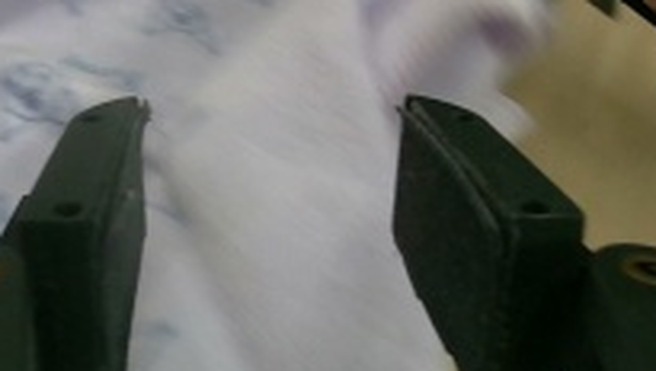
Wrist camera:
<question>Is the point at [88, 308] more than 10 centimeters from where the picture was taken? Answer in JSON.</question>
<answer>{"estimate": false}</answer>
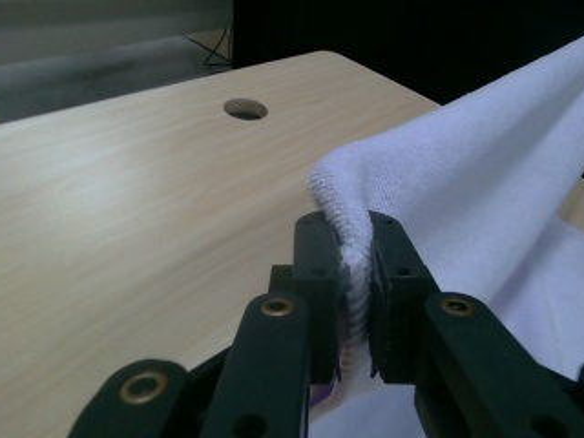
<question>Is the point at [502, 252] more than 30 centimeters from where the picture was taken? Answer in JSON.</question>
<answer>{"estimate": false}</answer>
